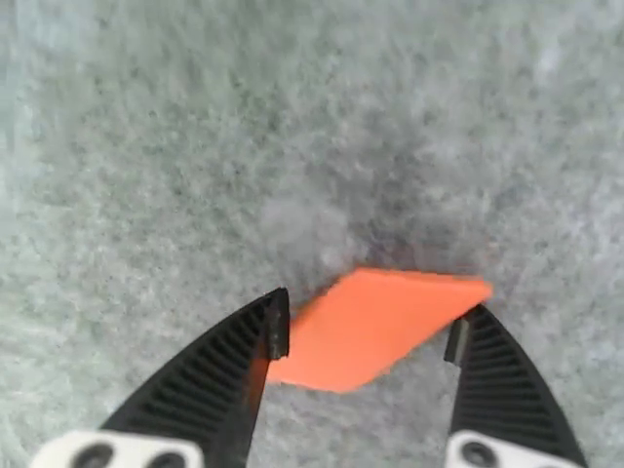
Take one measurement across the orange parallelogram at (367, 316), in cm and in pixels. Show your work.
Real size ≈ 2.9 cm
Endpoints: (340, 279), (398, 360)
Size in pixels = √((398 - 340)² + (360 - 279)²) = 100 px
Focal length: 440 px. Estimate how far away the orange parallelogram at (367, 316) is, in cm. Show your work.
Distance from the camera = focal length × real size / size in pixels = 440 × 2.9 / 100 = 12.8 cm
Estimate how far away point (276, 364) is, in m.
0.129
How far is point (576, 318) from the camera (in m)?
0.116
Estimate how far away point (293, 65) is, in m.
0.112
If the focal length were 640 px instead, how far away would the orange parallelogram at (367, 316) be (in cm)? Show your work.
Distance from the camera = focal length × real size / size in pixels = 640 × 2.9 / 100 = 18.6 cm
